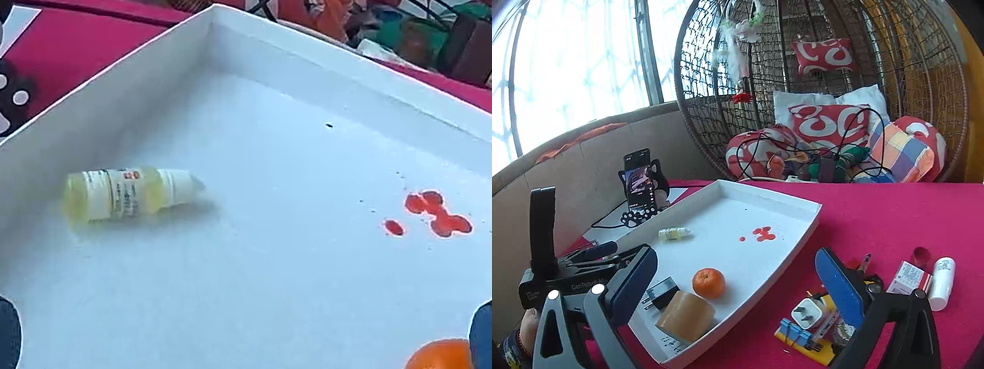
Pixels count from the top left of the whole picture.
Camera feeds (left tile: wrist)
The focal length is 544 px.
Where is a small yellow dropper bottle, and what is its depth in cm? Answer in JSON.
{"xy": [129, 195], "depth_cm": 21.3}
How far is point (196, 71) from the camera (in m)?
0.338
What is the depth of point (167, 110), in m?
0.301
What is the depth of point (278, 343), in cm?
19.7
